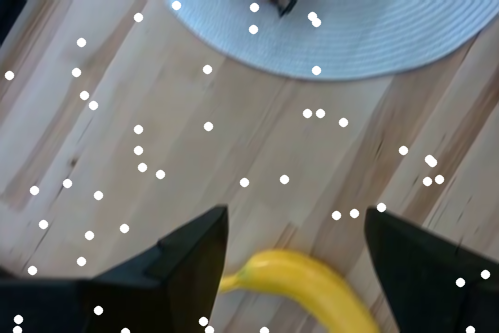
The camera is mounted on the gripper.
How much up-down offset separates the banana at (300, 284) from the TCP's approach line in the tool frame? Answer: Down 10.8 centimetres
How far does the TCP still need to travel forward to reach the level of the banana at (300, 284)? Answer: Approximately 9.2 centimetres
